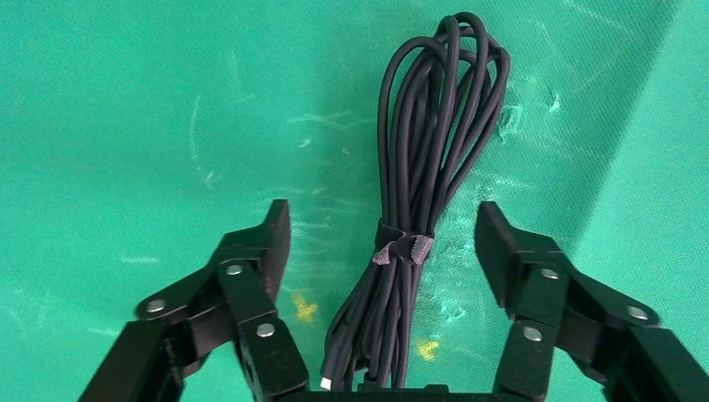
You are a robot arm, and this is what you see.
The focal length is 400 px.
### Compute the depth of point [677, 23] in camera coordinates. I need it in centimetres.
16.2 cm

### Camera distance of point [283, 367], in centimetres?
8.2 cm

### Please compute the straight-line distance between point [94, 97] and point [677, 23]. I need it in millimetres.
254 mm

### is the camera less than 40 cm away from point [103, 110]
Yes

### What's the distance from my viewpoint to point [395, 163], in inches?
6.3 in

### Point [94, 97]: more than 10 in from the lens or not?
No

